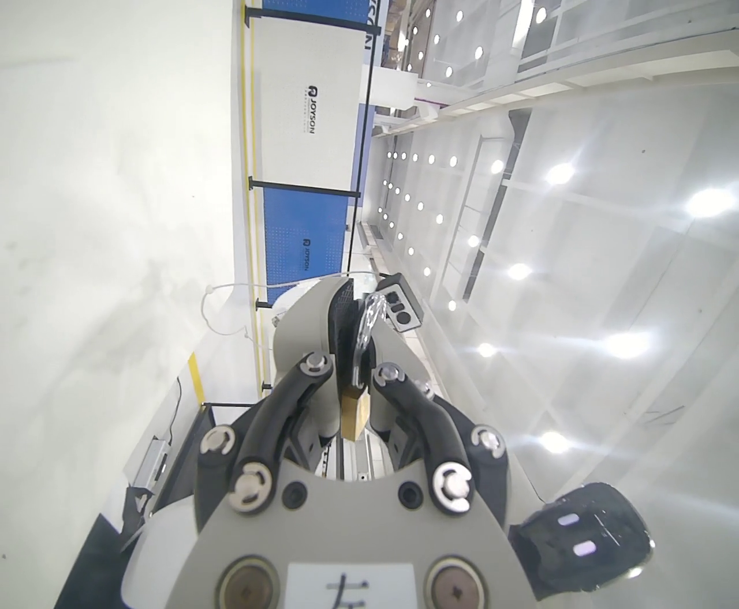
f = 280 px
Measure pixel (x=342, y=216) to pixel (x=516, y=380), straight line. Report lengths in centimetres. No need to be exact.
541 cm
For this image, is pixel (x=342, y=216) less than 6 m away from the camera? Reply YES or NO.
YES
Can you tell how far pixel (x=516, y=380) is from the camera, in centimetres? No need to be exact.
603 cm
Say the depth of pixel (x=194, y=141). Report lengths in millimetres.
382 mm
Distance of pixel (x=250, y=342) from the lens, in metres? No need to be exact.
3.62 m
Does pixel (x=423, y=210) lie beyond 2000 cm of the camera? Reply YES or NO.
NO
